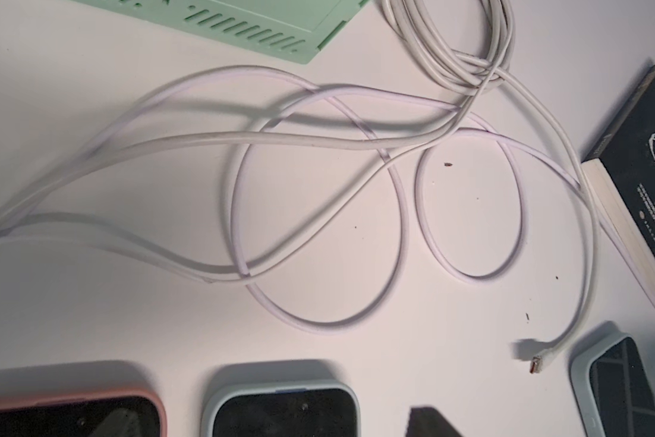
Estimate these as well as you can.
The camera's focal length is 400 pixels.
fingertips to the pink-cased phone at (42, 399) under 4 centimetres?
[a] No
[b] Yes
[a]
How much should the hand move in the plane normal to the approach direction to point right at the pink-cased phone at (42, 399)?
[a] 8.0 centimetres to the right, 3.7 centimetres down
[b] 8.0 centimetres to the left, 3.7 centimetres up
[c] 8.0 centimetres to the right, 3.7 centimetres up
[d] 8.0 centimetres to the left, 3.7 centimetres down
[d]
